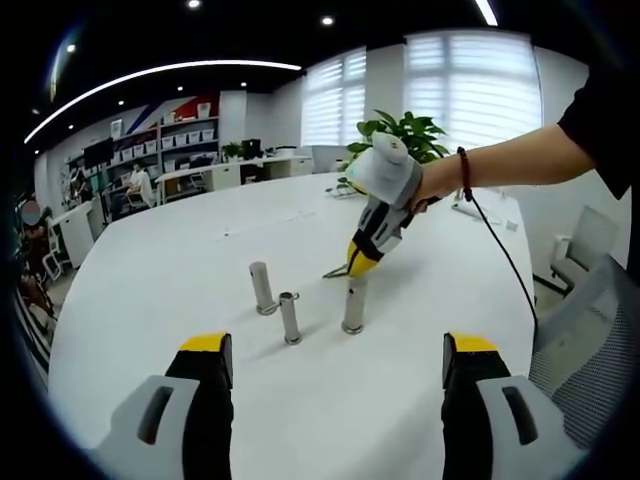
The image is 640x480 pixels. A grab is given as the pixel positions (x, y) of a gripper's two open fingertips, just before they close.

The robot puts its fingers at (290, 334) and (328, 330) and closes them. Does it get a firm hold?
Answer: No

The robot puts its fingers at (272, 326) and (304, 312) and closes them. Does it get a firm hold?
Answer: Yes

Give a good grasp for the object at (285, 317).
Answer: [[271, 321], [306, 317]]

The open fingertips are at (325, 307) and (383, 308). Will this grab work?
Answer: Yes

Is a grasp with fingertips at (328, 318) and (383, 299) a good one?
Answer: Yes

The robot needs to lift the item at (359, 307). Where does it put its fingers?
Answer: [[335, 303], [374, 307]]

